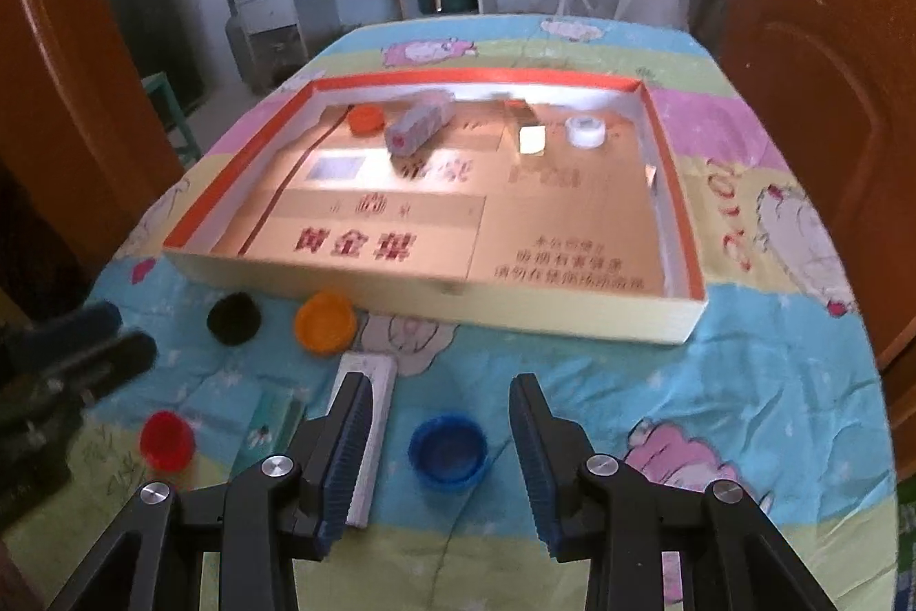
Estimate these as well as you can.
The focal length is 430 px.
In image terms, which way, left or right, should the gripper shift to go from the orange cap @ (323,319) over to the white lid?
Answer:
Right.
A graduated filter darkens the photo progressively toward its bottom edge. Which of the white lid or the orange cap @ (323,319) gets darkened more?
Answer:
The orange cap.
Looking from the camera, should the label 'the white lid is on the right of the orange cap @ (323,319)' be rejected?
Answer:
No.
